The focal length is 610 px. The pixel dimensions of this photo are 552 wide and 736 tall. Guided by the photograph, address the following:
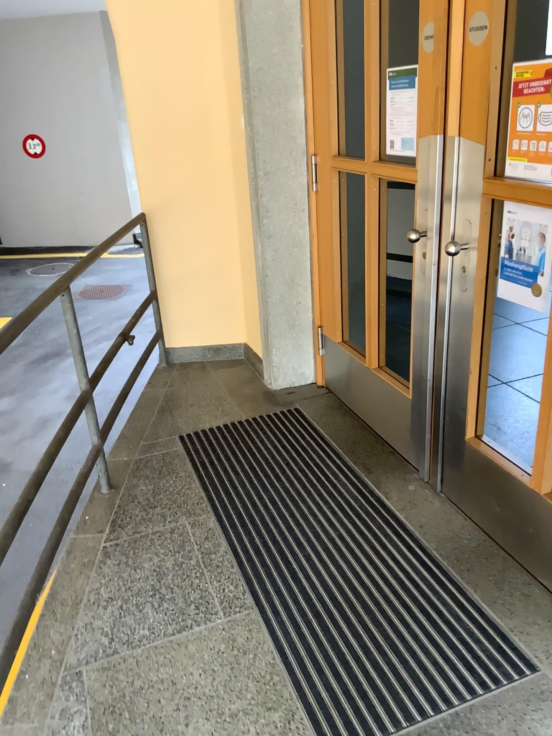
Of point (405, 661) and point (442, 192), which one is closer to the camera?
point (405, 661)

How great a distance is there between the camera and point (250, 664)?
69.1 inches

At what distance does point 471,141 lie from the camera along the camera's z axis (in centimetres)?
184

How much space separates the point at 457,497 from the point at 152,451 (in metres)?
1.40

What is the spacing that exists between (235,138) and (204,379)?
4.46ft

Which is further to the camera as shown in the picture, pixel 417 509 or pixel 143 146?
pixel 143 146

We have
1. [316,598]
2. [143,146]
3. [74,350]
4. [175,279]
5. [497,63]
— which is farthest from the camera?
[175,279]

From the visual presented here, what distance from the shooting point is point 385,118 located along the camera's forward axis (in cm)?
244

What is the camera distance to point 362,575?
206cm

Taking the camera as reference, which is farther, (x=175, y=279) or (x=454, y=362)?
(x=175, y=279)

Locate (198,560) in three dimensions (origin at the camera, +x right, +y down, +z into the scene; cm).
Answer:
(-27, 71, 217)

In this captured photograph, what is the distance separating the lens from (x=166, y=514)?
7.99 feet

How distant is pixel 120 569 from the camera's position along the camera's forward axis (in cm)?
215

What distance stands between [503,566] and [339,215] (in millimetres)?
1653

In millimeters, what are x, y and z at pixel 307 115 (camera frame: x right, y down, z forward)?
(150, -1118, 2805)

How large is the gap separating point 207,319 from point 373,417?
139cm

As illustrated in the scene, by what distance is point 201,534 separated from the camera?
230cm

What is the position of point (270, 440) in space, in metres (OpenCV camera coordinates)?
(-0.02, 0.38, 2.93)

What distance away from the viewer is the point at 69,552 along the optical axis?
2.26 m

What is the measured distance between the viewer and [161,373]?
371 cm

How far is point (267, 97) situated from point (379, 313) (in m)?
1.15

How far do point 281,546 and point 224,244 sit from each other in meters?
1.96

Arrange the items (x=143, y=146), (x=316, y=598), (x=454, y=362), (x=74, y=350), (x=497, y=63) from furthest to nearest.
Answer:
(x=143, y=146)
(x=74, y=350)
(x=454, y=362)
(x=316, y=598)
(x=497, y=63)
